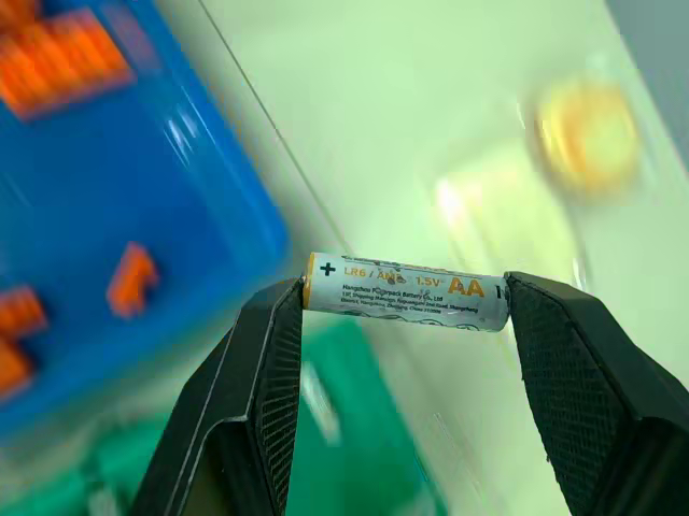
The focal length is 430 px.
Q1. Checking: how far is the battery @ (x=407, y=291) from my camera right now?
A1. 10.1 cm from the camera.

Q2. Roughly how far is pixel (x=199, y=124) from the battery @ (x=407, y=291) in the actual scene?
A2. Roughly 19.1 cm in a straight line.

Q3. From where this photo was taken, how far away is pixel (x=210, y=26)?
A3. The camera is 27.2 cm from pixel (x=210, y=26).

